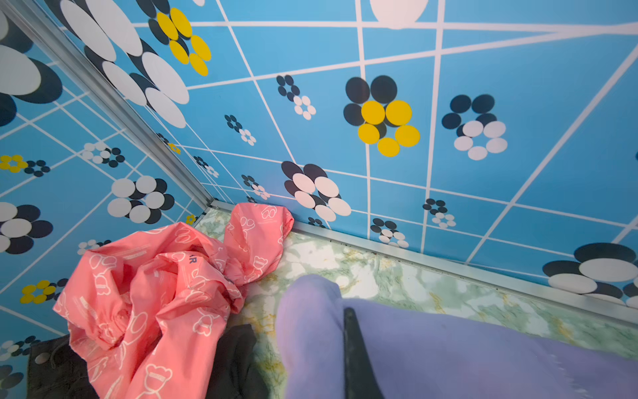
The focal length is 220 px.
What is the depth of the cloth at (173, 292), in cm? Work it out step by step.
Real span ≈ 24.1 cm
Edges: (95, 249), (225, 321)
Span in the image = √((225 - 95)² + (321 - 249)²) = 149 px
Distance from the camera = focal length × real span / span in the image = 220 × 24.1 / 149 = 35.6 cm
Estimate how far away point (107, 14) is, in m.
0.359
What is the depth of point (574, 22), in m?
0.171
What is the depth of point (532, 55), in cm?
19.5
